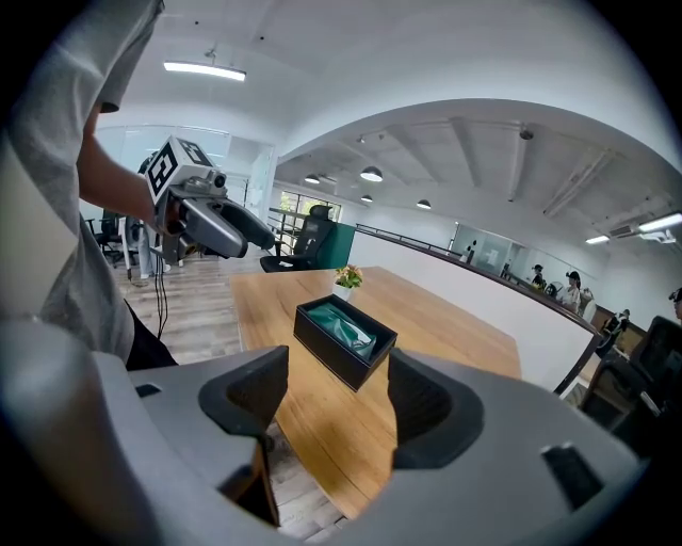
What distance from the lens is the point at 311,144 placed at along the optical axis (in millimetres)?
2251

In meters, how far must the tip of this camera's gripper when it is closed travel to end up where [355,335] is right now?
0.232

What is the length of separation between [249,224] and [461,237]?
21.829 feet

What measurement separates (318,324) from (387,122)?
201.0cm

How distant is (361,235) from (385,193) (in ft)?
19.472

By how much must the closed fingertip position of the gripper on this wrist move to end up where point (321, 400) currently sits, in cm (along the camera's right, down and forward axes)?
(-3.2, 18.9, 14.3)

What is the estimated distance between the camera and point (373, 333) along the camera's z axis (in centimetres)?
37.4

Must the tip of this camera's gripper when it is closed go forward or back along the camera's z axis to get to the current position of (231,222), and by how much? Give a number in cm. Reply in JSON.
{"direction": "forward", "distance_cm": 10.0}

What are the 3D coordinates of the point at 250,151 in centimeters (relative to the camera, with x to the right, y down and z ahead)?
(-217.7, -281.2, 302.8)

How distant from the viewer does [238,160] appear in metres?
3.175

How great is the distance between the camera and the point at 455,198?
15.505 feet

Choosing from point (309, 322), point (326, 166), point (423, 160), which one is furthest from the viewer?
point (326, 166)

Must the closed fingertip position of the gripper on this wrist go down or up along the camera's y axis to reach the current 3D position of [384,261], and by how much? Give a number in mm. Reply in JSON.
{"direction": "up", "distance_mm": 117}

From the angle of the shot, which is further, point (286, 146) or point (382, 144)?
point (382, 144)

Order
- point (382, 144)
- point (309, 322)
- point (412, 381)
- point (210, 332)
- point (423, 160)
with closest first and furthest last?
point (412, 381) → point (309, 322) → point (210, 332) → point (382, 144) → point (423, 160)

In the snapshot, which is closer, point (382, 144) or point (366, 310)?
point (366, 310)

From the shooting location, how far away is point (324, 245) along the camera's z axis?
181.2 centimetres

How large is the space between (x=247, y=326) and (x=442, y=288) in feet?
3.394

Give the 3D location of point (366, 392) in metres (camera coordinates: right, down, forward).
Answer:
(0.048, 0.252, 0.281)

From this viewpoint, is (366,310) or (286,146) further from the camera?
(286,146)

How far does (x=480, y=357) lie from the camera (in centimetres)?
42.7

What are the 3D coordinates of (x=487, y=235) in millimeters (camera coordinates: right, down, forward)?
(4976, -1192, 4356)

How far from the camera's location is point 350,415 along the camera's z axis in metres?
0.231

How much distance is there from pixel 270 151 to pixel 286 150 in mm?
487

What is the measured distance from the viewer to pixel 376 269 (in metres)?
1.180

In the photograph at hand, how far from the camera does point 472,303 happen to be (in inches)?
30.64

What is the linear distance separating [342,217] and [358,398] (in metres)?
6.328
